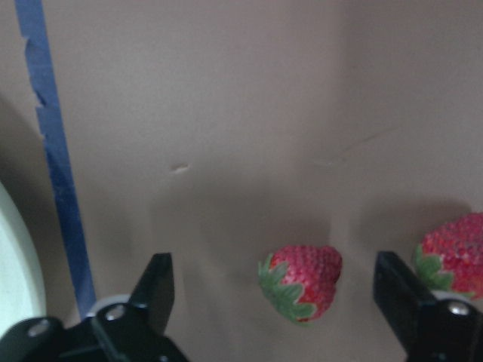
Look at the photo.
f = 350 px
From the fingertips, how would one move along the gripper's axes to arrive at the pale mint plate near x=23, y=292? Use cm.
Left: 10.1 cm, down: 0.3 cm, back: 2.1 cm.
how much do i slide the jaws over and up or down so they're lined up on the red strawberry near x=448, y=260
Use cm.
Right: 6.6 cm, up: 1.2 cm.
